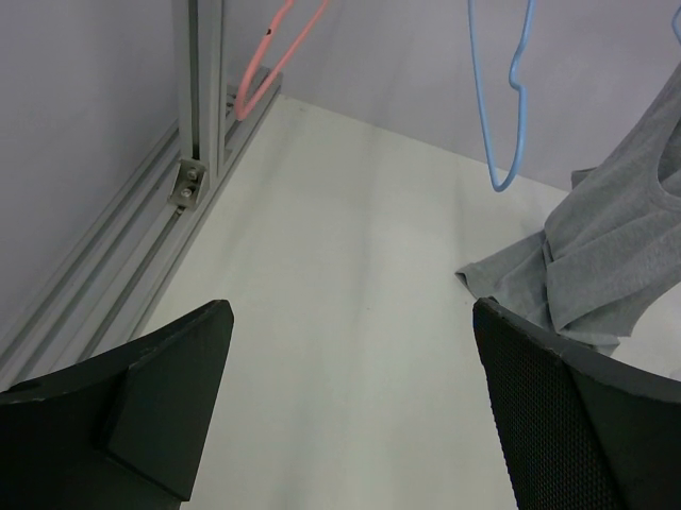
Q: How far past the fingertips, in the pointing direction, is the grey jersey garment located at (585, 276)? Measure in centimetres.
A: 21.8
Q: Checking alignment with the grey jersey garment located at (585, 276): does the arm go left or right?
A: right
